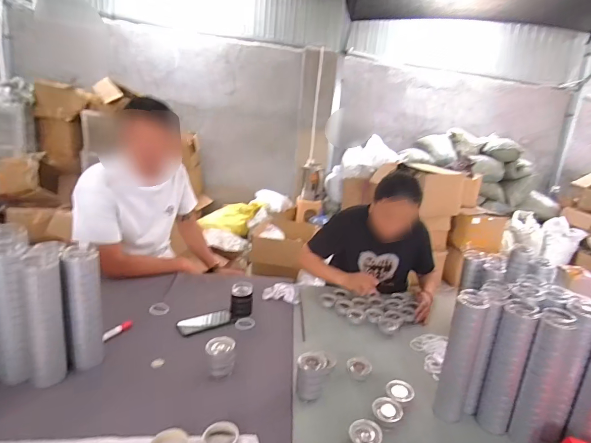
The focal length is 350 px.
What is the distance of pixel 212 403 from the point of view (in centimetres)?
78.3

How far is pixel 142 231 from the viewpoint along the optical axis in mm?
1422

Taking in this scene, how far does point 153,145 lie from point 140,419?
899mm

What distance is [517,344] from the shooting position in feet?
2.242

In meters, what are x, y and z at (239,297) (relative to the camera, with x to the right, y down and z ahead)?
(-0.168, 0.241, 1.129)

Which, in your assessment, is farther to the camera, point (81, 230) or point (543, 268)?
point (81, 230)

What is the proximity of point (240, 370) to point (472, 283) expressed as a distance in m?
0.745

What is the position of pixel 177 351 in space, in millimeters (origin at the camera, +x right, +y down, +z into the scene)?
(-300, 338, 947)

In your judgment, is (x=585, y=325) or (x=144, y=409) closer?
(x=585, y=325)

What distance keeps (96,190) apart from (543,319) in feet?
4.409

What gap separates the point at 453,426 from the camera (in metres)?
0.751

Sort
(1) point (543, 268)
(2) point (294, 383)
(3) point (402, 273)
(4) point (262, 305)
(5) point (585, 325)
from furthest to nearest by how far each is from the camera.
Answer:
(3) point (402, 273) > (4) point (262, 305) > (1) point (543, 268) > (2) point (294, 383) > (5) point (585, 325)

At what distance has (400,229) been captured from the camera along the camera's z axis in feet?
3.909

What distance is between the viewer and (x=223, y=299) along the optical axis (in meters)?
1.209

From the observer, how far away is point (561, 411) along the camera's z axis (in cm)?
68.2

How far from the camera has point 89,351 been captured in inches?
34.34

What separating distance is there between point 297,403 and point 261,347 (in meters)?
0.223

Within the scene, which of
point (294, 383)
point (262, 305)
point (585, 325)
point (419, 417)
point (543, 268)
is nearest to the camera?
point (585, 325)

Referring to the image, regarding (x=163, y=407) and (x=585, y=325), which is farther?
(x=163, y=407)

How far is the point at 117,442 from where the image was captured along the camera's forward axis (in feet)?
2.239

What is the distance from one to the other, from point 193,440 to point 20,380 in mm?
433

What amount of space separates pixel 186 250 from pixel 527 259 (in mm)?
1409

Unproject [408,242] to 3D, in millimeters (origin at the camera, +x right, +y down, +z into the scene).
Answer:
(463, 88, 1391)
